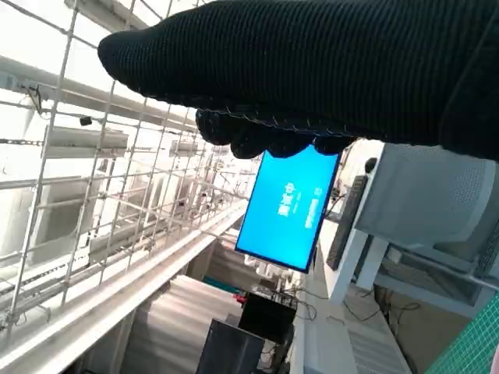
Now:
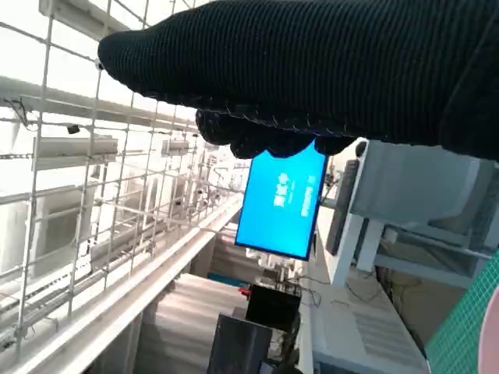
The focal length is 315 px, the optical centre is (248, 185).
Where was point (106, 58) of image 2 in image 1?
on the gripper
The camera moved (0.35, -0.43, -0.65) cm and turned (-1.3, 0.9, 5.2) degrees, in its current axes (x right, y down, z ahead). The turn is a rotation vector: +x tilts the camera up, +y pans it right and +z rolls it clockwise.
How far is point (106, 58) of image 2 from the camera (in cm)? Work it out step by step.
Same point in image 1: it moves with the camera, so can't triangulate
Estimated depth ≈ 7.5 cm
